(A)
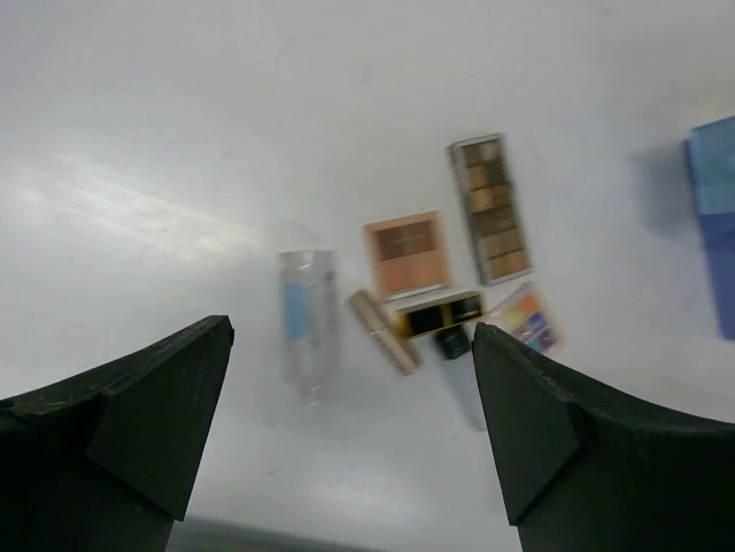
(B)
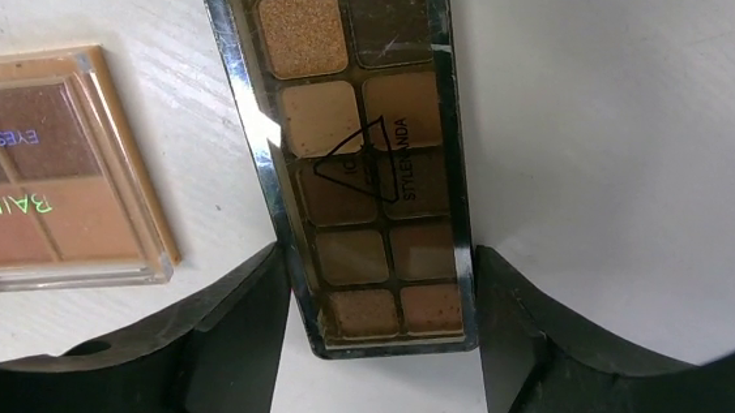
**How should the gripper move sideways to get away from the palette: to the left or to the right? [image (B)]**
right

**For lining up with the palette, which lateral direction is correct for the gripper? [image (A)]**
right

